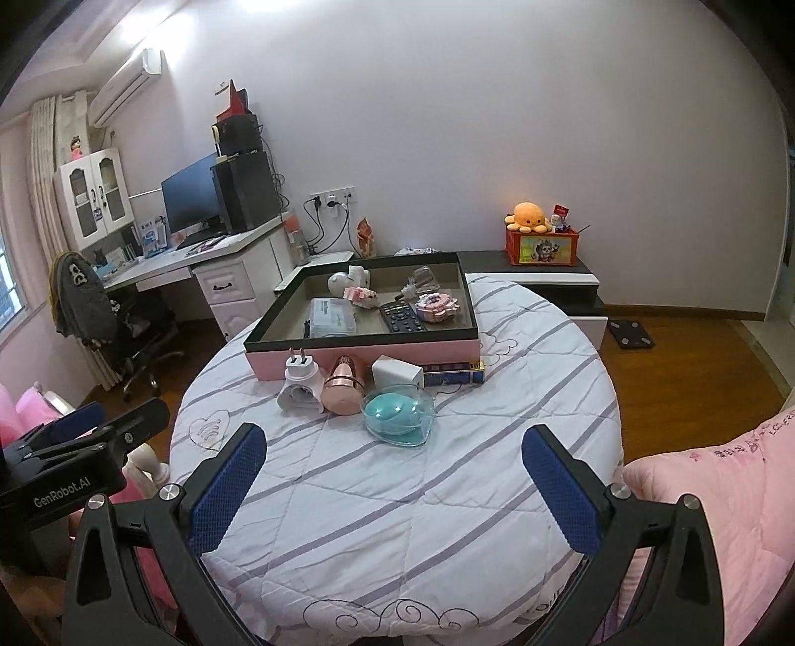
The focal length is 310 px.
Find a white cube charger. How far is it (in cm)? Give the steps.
Location: (397, 373)
Edge pixels: (372, 372), (422, 370)
Apparent size = sqrt((422 - 372)^2 + (372 - 370)^2) = 50 px
Real size: about 5.3 cm
Depth = focal length * real size / apparent size = 310 * 5.3 / 50 = 32.9 cm
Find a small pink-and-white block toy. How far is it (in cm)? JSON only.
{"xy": [362, 295], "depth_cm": 44.6}
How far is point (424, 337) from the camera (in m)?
0.318
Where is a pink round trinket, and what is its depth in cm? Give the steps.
Location: (437, 309)
Edge pixels: (416, 310), (458, 303)
Apparent size = sqrt((458 - 416)^2 + (310 - 303)^2) = 43 px
Real size: about 5.9 cm
Depth = focal length * real size / apparent size = 310 * 5.9 / 43 = 42.5 cm
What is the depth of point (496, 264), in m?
1.320
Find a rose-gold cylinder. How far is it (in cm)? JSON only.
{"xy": [344, 385], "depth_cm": 29.6}
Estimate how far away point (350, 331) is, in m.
0.384
